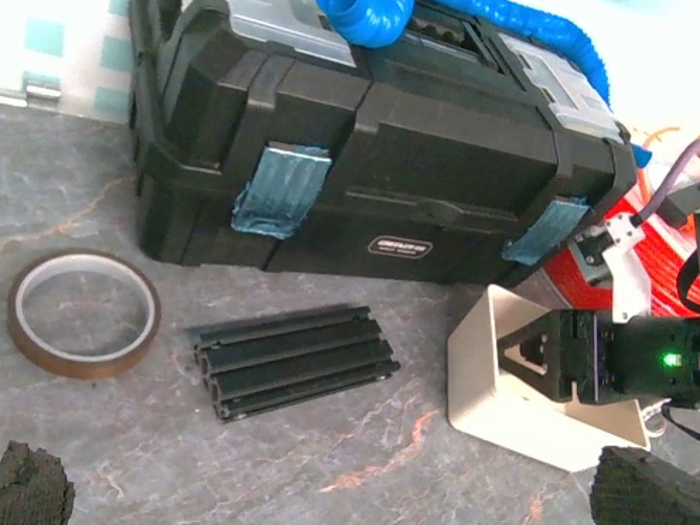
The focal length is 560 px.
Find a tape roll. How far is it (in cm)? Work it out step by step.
Pixel: (81, 367)
Edges: (7, 314), (160, 314)
Size in pixels = 160 - 7 = 153 px
Physical size ≈ 9.0 cm
Depth = focal length × physical size / size in pixels = 560 × 9.0 / 153 = 32.9 cm
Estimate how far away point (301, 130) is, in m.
0.33
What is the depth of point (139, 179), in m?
0.43
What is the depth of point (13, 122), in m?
0.43
